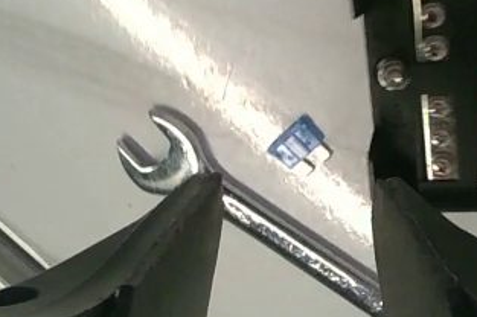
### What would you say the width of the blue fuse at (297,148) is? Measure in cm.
Approximately 2.0 centimeters

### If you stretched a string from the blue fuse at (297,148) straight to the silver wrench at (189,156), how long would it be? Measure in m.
Approximately 0.044 meters

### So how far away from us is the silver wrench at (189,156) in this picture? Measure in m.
Approximately 0.238 meters

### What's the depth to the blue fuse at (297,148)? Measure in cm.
Approximately 23.2 centimeters

